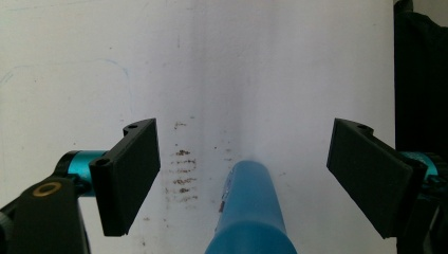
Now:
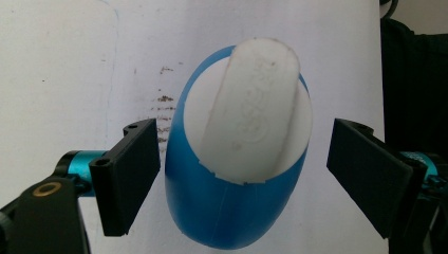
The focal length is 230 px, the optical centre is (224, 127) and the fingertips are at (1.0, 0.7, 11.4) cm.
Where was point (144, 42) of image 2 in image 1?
[156, 99]
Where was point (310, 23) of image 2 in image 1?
[317, 63]
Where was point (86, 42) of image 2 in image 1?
[103, 104]
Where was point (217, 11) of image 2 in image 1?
[222, 59]
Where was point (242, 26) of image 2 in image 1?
[248, 74]
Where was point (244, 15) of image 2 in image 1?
[249, 61]
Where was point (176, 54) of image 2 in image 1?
[187, 109]
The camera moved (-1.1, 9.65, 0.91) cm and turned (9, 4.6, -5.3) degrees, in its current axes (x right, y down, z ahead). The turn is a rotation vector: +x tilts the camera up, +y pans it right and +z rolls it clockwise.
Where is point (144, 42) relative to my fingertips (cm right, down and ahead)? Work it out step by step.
In image 1: (156, 99)
Lens distortion: small
Without the rotation = (156, 99) rotated by (-9, -4.6, 5.3) degrees = (137, 128)
Parallax in y = 128 - 42 = 86 px
Pixels from centre = 128 - 127 = 1 px
Depth = (focal length · move down - pixels from centre · move ahead) / parallax = (230 · 9.65 - 1 · 0.91) / 86 = (2219.5 - 0.91) / 86 = 2218.59 / 86 = 25.8 cm
Right of the camera = (x - centre x) · depth / focal length = (144 - 224) · 25.8 / 230 = -9.0 cm
Down from the camera = (y - centre y) · depth / focal length = (42 - 127) · 25.8 / 230 = -9.5 cm
Offset = (right, down, depth) - fingertips = (-9.0, -9.5, 25.8) - (1.0, 0.7, 11.4) = (-10.0, -10.2, 14.4) cm
Between the fingers? no
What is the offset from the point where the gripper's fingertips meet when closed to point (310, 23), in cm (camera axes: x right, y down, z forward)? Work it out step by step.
In image 1: (317, 63)
Lens distortion: small
Without the rotation = (317, 63) rotated by (-9, -4.6, 5.3) degrees = (297, 109)
Parallax in y = 109 - 23 = 86 px
Pixels from centre = 109 - 127 = -18 px
Depth = (focal length · move down - pixels from centre · move ahead) / parallax = (230 · 9.65 - (-18) · 0.91) / 86 = (2219.5 - (-16.38)) / 86 = 2235.88 / 86 = 26.0 cm
Right of the camera = (x - centre x) · depth / focal length = (310 - 224) · 26.0 / 230 = 9.7 cm
Down from the camera = (y - centre y) · depth / focal length = (23 - 127) · 26.0 / 230 = -11.8 cm
Offset = (right, down, depth) - fingertips = (9.7, -11.8, 26.0) - (1.0, 0.7, 11.4) = (8.7, -12.5, 14.6) cm
Between the fingers? no
